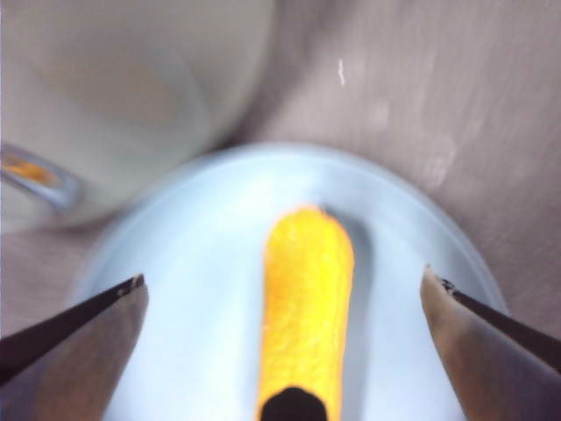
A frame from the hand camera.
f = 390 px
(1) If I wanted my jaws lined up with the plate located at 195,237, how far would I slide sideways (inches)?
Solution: Left by 1.9 in
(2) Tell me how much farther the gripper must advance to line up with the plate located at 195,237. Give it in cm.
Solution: 7.7 cm
